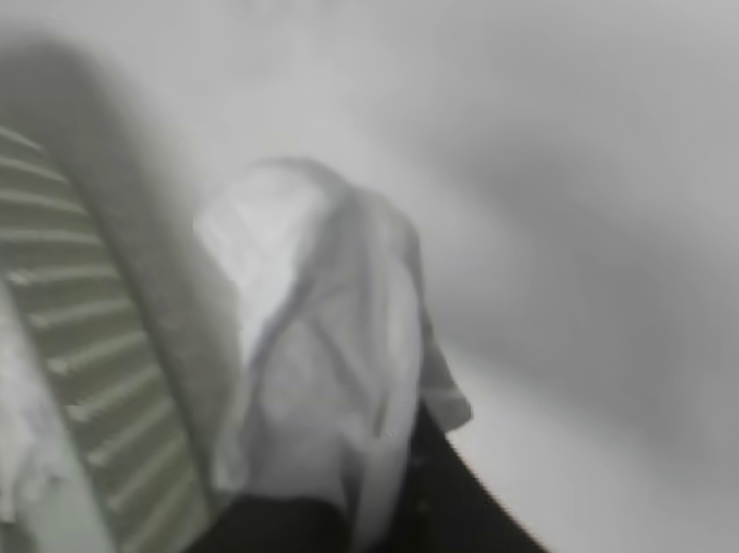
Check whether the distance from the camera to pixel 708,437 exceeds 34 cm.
no

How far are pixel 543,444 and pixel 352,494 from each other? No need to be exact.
18 cm

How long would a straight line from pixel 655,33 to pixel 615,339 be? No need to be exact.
10 cm

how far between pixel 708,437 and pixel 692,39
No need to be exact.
13 cm

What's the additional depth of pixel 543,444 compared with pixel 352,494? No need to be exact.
17 cm

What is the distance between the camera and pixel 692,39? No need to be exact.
24 cm

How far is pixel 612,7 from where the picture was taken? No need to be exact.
25 cm

